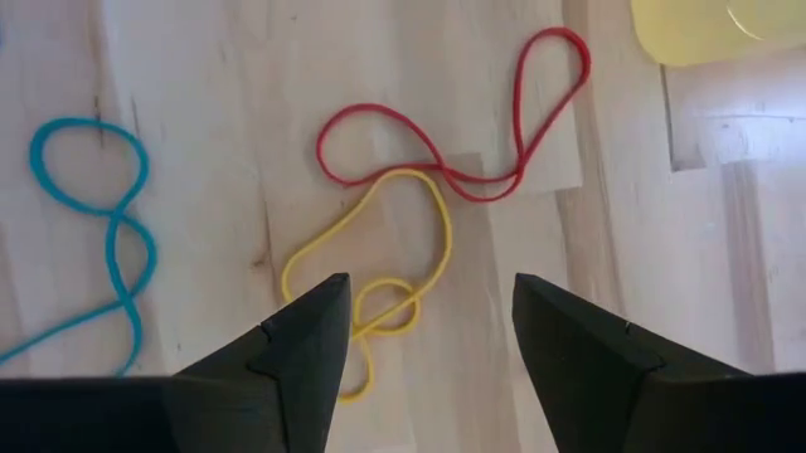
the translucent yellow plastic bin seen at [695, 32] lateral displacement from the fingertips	Right 9.8 centimetres
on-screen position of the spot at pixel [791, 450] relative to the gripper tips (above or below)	Below
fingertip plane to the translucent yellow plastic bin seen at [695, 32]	7.0 centimetres
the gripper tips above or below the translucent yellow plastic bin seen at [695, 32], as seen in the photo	Below
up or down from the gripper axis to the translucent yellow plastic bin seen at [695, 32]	Up
